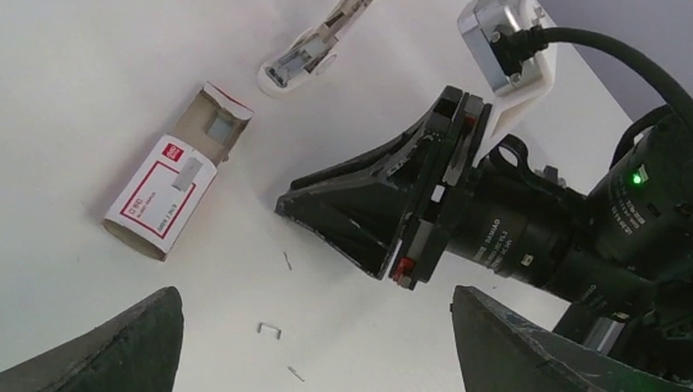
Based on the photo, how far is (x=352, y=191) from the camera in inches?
11.81

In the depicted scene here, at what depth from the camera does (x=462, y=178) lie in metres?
0.253

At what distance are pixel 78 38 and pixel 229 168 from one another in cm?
12.2

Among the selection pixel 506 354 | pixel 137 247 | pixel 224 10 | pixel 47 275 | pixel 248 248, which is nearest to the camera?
pixel 506 354

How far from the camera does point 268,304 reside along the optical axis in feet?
1.021

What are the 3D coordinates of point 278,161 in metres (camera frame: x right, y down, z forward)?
(-0.047, -0.023, 0.363)

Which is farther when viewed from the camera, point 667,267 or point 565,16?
point 565,16

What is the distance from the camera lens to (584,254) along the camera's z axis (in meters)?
0.265

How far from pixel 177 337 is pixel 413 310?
0.806ft

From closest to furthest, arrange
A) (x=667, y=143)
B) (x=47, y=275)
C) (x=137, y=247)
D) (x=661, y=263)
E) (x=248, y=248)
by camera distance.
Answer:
(x=667, y=143) → (x=661, y=263) → (x=47, y=275) → (x=137, y=247) → (x=248, y=248)

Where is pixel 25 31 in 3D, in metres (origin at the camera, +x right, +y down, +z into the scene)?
(-0.192, -0.098, 0.314)

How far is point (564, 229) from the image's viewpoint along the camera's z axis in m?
0.270

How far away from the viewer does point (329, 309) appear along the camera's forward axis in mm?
331

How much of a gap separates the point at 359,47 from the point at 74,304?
30.9 cm

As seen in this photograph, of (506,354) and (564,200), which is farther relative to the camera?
(564,200)

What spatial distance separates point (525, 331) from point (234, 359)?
0.699ft

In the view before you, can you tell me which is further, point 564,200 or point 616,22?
point 616,22

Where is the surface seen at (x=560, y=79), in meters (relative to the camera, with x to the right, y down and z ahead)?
(0.238, -0.129, 0.611)

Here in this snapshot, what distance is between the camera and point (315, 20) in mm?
448

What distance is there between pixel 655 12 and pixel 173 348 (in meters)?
0.701

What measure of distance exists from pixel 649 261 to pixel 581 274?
3.9 centimetres

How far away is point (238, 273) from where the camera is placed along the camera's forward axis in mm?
311

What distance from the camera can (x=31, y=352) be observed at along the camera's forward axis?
23.9cm
